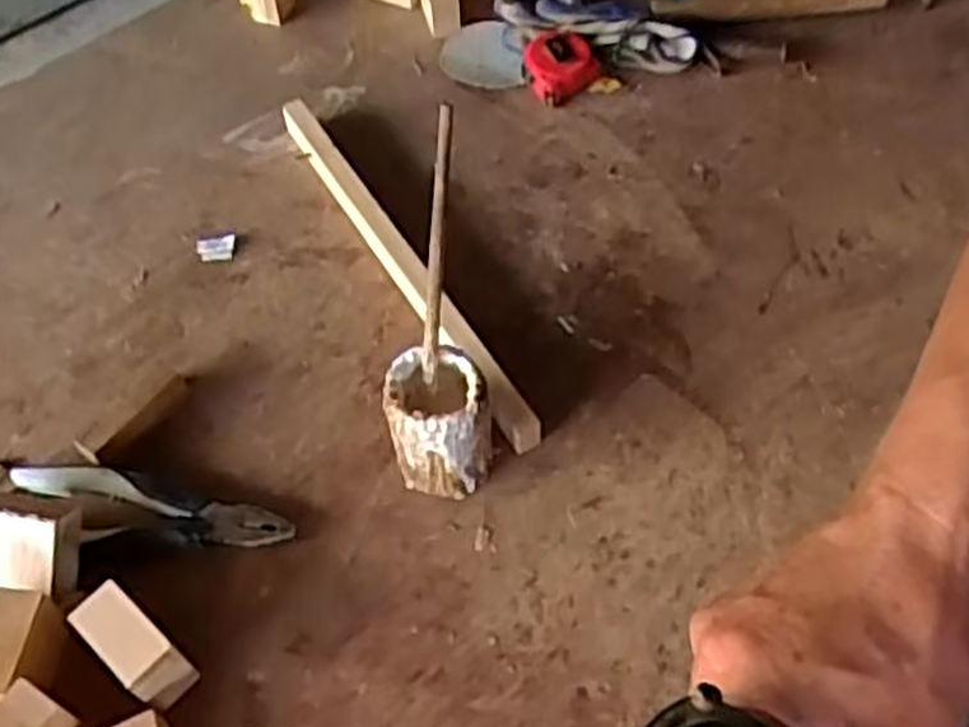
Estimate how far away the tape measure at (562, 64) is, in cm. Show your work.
Edge pixels: (529, 84), (591, 45)
Physical span ≈ 6.6 cm
Span in pixels = √((591 − 529)² + (84 − 45)²) = 73 px
Focal length ≈ 1000 px
Depth = focal length × physical span ÷ span in pixels = 1000 × 6.6 ÷ 73 = 90.4 cm
